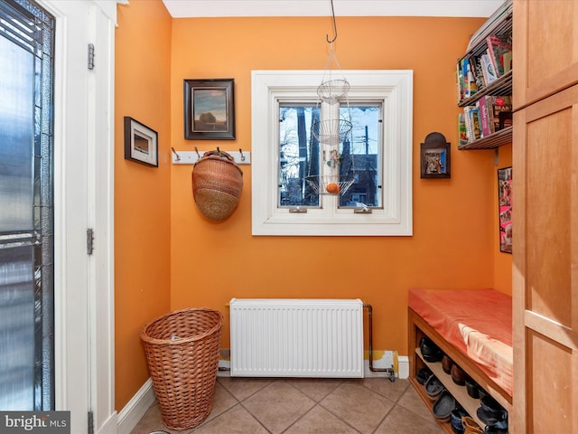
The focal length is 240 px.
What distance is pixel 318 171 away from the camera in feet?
6.40

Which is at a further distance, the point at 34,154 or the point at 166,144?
the point at 166,144

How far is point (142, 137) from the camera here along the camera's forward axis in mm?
1496

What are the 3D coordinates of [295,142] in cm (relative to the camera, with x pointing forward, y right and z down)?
(195, 5, -60)

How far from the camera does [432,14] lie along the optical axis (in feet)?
5.98

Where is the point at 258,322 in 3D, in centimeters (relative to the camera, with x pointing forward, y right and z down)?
(169, -21, 74)

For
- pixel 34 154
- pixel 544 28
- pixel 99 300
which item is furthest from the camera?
pixel 99 300

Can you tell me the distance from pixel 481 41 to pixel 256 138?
1.60 meters

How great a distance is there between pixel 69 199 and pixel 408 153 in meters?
2.06

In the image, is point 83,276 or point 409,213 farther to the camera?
point 409,213

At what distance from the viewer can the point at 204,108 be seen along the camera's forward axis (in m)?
1.85

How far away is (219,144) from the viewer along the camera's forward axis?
1.87 meters

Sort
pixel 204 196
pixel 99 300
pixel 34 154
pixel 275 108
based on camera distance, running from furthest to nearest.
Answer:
pixel 275 108
pixel 204 196
pixel 99 300
pixel 34 154

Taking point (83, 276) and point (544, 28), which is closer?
point (544, 28)

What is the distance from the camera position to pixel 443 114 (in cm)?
185

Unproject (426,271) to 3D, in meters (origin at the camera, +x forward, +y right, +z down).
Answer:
(1.84, 1.05, 0.42)

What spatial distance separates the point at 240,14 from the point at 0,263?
2.07 m

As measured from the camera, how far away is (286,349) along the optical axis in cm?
168

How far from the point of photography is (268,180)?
1.88 meters

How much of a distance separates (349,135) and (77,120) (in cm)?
168

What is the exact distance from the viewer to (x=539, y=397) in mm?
798

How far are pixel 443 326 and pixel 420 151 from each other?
1218 mm

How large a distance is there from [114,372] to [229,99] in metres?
1.85
